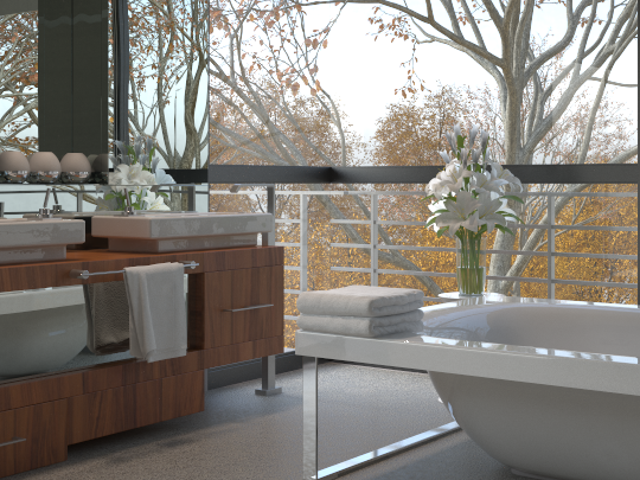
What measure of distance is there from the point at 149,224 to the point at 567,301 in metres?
1.72

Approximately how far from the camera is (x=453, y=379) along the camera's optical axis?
344 centimetres

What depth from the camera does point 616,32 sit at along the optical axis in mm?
17595

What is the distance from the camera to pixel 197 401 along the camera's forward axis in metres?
4.36

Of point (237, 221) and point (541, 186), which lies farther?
point (541, 186)

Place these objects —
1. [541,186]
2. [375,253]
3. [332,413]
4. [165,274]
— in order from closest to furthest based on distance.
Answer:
[165,274]
[332,413]
[375,253]
[541,186]

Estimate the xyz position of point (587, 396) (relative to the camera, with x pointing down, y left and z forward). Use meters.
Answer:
(0.47, -0.80, 3.13)

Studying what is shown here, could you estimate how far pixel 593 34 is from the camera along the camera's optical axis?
6766 millimetres

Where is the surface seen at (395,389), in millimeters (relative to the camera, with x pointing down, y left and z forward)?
(716, -364, 5085)

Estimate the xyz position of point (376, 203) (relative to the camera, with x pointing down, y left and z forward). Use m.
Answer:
(-0.37, -0.57, 10.66)

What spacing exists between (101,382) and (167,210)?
1.09m

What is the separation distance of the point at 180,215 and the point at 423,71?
141 inches

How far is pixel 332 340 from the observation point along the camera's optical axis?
3.43 meters

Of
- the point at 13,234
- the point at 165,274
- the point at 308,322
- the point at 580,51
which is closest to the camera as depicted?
the point at 308,322

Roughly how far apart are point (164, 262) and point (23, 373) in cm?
71

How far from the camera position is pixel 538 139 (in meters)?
18.2

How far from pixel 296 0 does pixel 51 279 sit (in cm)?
1397

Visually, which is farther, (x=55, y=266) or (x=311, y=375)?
(x=55, y=266)

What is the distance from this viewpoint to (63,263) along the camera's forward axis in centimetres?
381

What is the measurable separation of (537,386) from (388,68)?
5.16 meters

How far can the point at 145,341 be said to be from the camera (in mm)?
3973

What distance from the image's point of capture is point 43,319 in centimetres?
381
